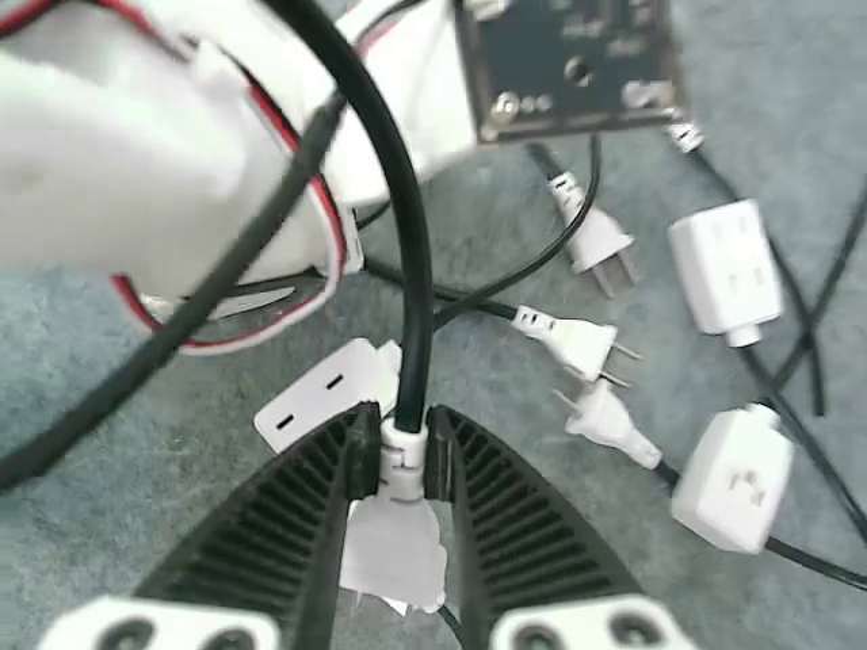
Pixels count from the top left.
the white plug located at (729, 490) length	5.8 centimetres
distance camera to the white plug located at (729, 490)	23.0 centimetres
